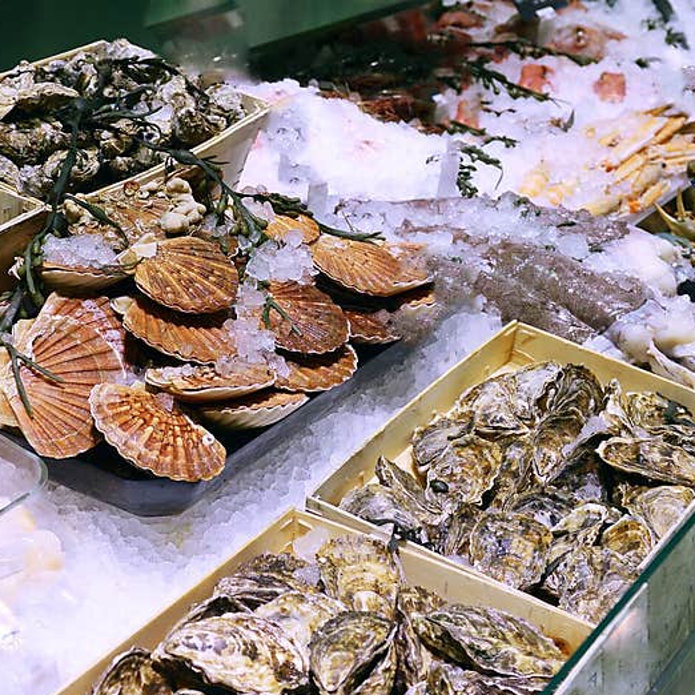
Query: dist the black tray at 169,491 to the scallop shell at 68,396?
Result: Approximately 0.11 meters.
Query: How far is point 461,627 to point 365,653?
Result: Approximately 0.08 meters.
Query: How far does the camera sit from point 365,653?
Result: Approximately 1.14 meters.
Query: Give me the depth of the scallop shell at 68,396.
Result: Approximately 1.36 meters.
